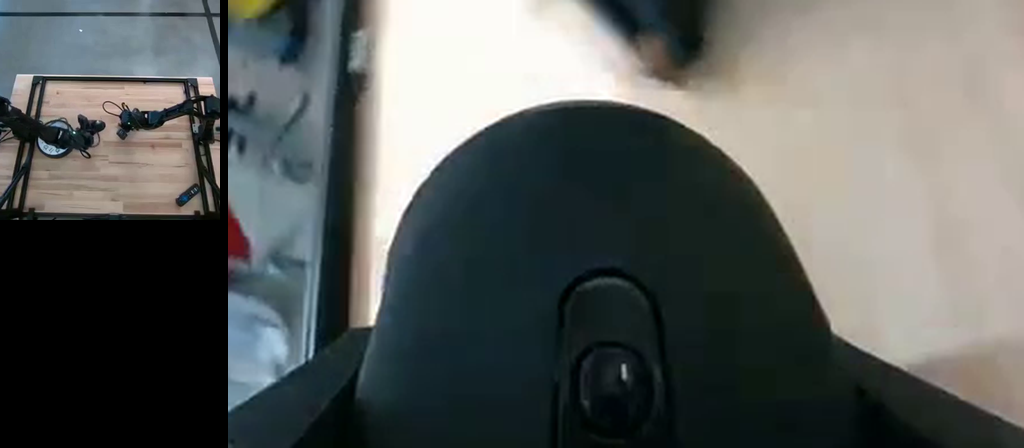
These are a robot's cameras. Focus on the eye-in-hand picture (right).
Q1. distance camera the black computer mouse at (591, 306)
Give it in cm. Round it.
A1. 8 centimeters.

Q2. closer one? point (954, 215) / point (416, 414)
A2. Point (416, 414).

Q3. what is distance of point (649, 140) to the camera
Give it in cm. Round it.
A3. 8 centimeters.

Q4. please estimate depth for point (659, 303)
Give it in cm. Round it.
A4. 8 centimeters.

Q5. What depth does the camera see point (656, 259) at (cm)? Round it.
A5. 8 centimeters.

